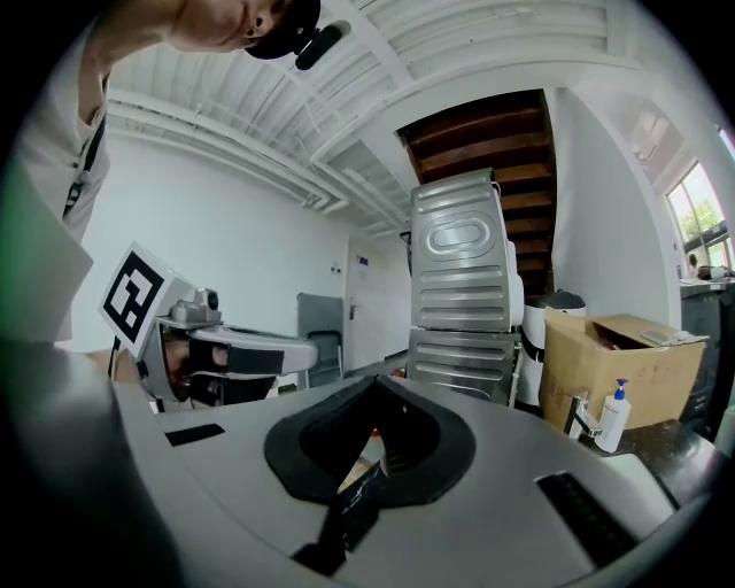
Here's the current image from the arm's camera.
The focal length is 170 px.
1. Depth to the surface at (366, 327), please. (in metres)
Around 2.72m.
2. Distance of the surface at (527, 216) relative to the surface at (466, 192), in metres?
Around 1.25m.
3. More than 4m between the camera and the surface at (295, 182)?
No.
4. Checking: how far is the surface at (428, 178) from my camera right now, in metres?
Around 1.44m.
